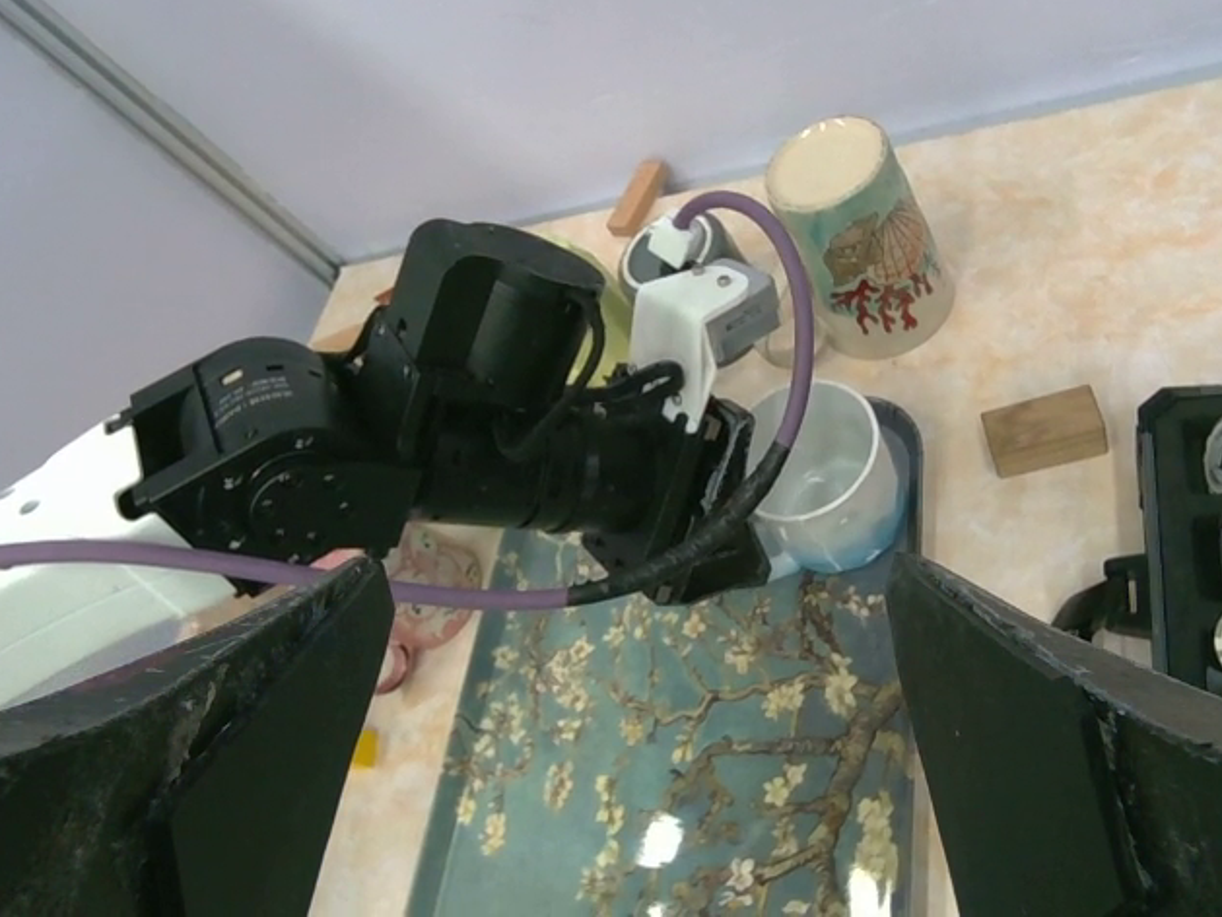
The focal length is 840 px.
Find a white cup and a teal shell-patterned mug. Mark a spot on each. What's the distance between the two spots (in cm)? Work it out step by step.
White cup: pixel (832, 508), depth ≈ 43.2 cm
Teal shell-patterned mug: pixel (838, 187), depth ≈ 47.2 cm
Offset in the image plane ≈ 17.8 cm
Depth offset = 47.2 − 43.2 = 4.0 cm
Distance = √(offset in the image plane² + depth offset²) = √(17.8² + 4.0²) = 18.2 cm
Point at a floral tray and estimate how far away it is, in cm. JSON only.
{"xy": [678, 776], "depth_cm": 49.2}
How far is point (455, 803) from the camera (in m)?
0.555
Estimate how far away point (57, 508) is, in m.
0.267
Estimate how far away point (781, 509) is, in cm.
49.9
